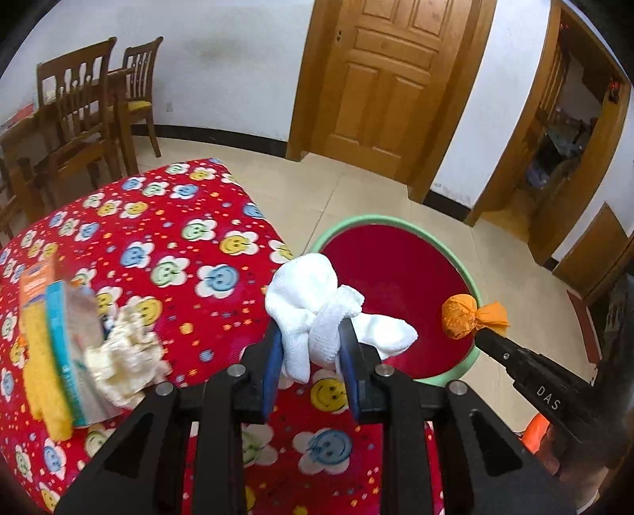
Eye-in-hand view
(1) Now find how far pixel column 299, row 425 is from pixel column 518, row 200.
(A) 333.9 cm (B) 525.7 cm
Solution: (A)
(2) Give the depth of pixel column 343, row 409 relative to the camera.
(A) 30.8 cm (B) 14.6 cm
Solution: (B)
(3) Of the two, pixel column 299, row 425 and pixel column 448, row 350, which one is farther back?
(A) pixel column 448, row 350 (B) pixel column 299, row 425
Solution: (A)
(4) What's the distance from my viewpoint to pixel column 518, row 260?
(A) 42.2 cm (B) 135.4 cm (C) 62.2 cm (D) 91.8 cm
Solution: (B)
